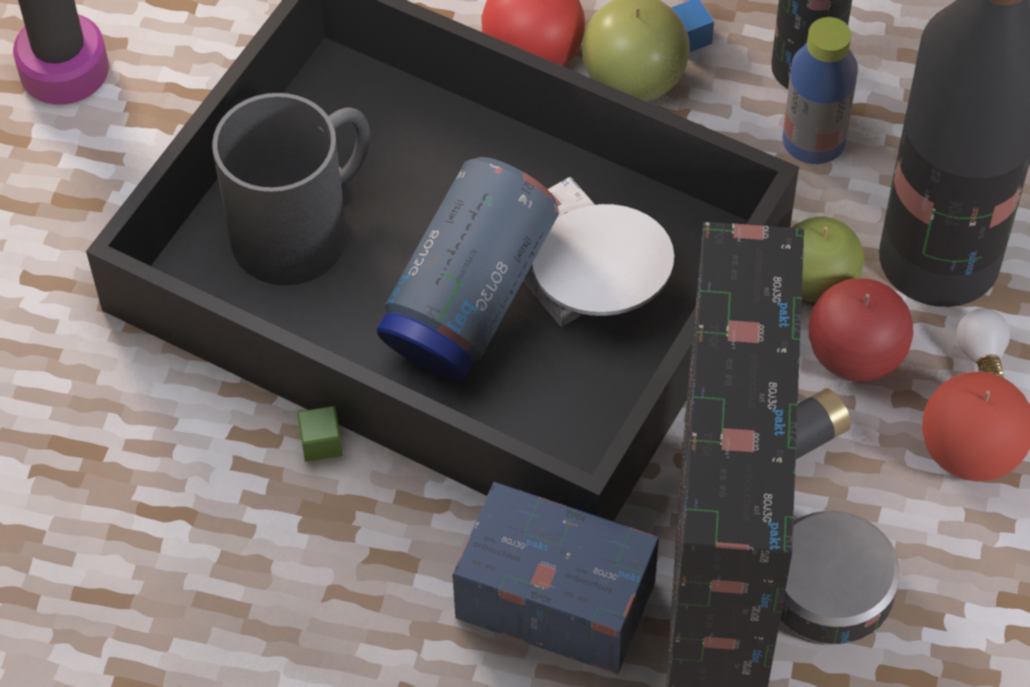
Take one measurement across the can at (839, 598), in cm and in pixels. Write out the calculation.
True size: about 8.7 cm
Edges: (833, 644), (851, 514)
Size in the image = sqrt((851 - 833)^2 + (644 - 514)^2) = 131 px
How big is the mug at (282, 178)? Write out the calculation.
True size: about 13.8 cm
Edges: (260, 280), (301, 97)
Size in the image = sqrt((301 - 260)^2 + (280 - 97)^2) = 188 px
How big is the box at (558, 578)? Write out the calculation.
True size: about 12.3 cm
Edges: (465, 546), (644, 608)
Size in the image = sqrt((644 - 465)^2 + (608 - 546)^2) = 189 px
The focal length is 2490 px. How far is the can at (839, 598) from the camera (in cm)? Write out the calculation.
Depth = focal length * true size / size in the image = 2490 * 8.7 / 131 = 165.4 cm
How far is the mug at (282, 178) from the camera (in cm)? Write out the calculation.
Depth = focal length * true size / size in the image = 2490 * 13.8 / 188 = 182.8 cm
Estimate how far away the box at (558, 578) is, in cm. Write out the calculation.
Depth = focal length * true size / size in the image = 2490 * 12.3 / 189 = 162.0 cm
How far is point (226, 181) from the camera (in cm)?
170.0
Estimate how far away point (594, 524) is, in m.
1.605
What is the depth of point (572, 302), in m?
1.722
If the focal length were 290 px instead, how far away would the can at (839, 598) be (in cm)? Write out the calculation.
Depth = focal length * true size / size in the image = 290 * 8.7 / 131 = 19.3 cm
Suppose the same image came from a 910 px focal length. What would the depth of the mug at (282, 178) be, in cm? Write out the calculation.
Depth = focal length * true size / size in the image = 910 * 13.8 / 188 = 66.8 cm
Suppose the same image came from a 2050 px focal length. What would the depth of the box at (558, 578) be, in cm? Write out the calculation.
Depth = focal length * true size / size in the image = 2050 * 12.3 / 189 = 133.4 cm
